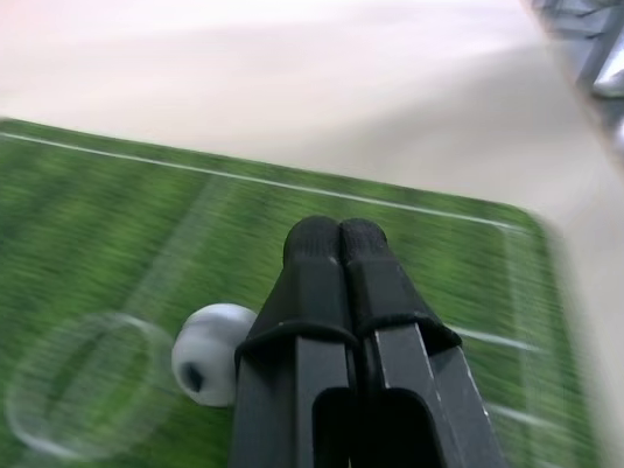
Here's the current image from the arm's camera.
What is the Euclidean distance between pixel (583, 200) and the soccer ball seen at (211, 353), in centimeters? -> It's about 15.3 cm.
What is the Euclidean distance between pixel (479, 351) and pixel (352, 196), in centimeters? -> It's about 7.6 cm.
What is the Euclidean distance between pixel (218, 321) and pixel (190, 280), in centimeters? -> It's about 4.5 cm.
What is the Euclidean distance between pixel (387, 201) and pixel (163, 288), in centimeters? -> It's about 8.7 cm.
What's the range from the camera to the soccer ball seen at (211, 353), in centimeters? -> 10.0 cm, roughly.
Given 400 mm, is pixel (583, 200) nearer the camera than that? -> yes
